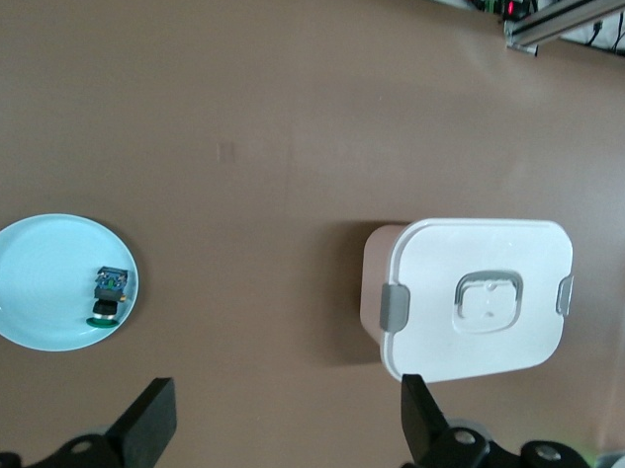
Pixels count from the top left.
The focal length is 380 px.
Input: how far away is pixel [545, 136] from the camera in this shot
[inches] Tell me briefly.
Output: From the lens, pixel [545, 136] is about 29.1 inches away.
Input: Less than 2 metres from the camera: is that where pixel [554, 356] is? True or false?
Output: True
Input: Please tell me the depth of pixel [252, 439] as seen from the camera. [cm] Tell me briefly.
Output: In camera coordinates, pixel [252, 439] has a depth of 63.0 centimetres.
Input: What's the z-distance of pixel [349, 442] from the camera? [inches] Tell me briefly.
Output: Pixel [349, 442] appears at a camera distance of 27.2 inches.
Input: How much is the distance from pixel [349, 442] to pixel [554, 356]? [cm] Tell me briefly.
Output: As the crow flies, pixel [349, 442] to pixel [554, 356] is 49.4 centimetres.
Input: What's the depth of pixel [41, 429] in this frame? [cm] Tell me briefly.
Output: The camera sees pixel [41, 429] at a depth of 52.9 centimetres.
